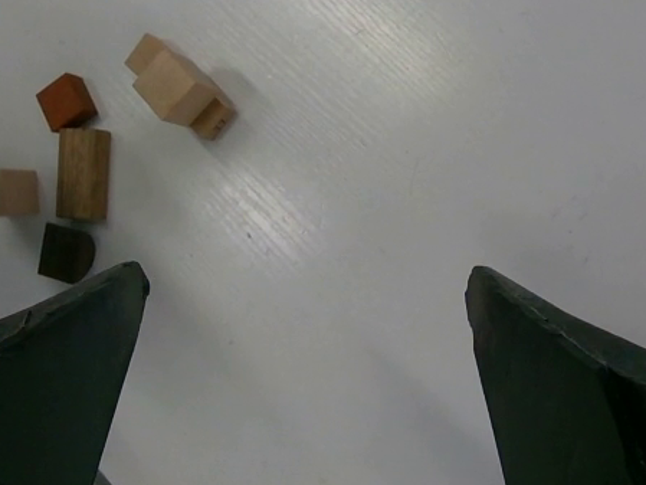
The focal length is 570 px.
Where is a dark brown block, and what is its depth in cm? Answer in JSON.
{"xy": [68, 249], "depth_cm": 36.6}
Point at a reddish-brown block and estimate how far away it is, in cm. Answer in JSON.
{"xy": [68, 105], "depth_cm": 36.7}
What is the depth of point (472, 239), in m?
0.312
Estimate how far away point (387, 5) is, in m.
0.323
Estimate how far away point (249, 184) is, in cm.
34.8
